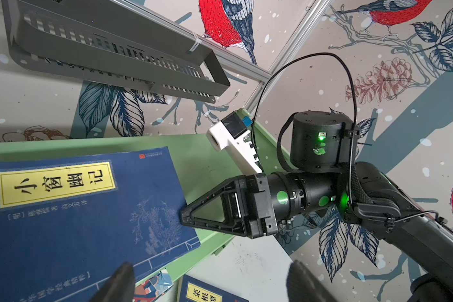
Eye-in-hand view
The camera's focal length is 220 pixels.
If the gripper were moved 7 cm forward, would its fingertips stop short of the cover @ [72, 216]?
Yes.
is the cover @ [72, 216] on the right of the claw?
No.
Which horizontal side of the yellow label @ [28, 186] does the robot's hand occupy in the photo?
Right.
